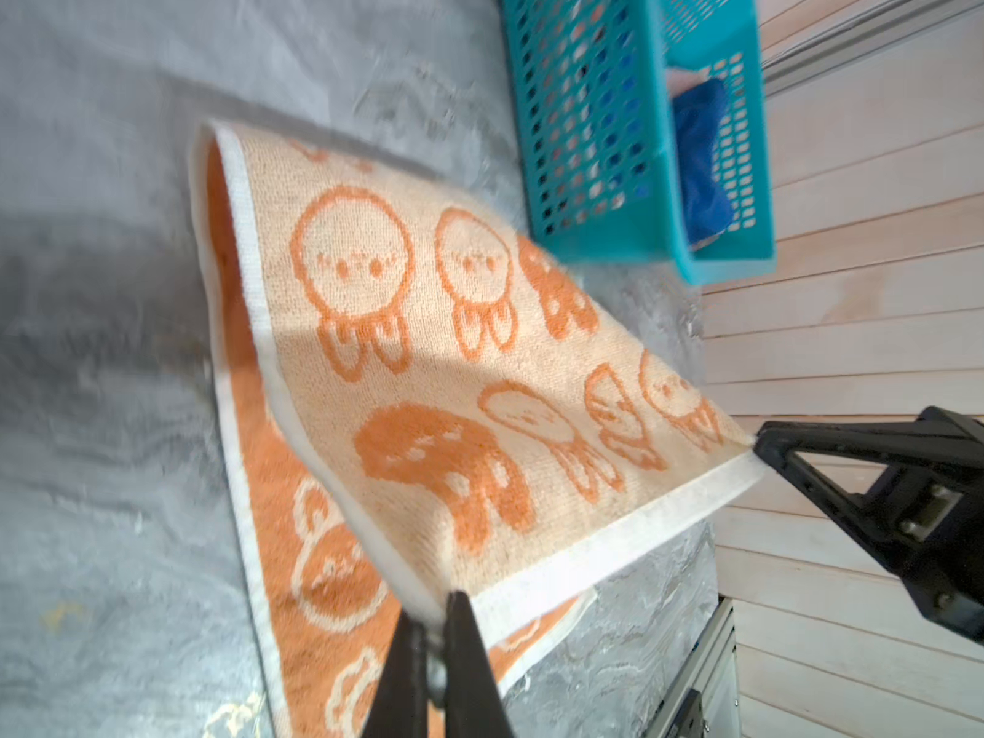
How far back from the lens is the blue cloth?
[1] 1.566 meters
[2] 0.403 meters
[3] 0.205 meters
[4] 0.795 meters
2
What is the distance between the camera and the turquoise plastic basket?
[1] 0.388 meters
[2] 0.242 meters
2
